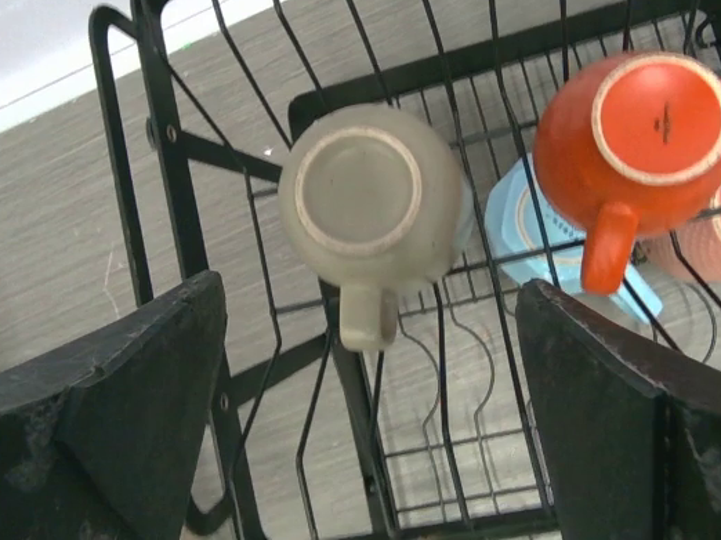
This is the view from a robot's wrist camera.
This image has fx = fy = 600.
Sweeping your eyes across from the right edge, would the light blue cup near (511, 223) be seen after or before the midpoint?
Before.
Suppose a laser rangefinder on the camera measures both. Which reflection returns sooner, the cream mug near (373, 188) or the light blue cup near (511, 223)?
The cream mug.
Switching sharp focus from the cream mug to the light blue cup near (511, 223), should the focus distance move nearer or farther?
Farther.
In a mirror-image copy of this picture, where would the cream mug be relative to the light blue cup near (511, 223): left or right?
Right.
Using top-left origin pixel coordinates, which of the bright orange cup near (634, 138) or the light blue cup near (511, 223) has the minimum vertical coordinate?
The bright orange cup.
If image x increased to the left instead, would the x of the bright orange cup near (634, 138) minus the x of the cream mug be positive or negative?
Negative.
